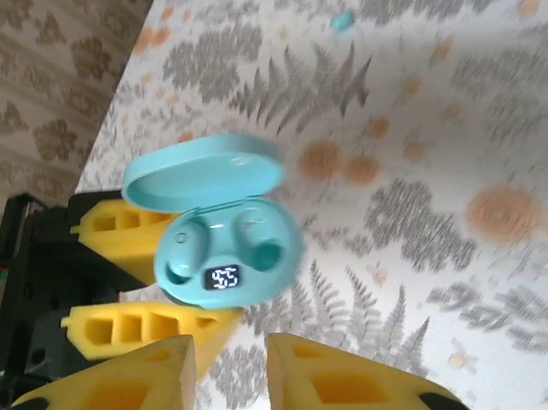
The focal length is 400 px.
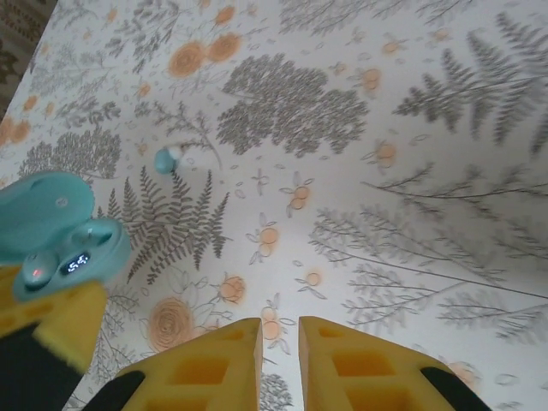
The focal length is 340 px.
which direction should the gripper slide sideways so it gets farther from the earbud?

right

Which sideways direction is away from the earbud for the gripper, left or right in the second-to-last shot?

right

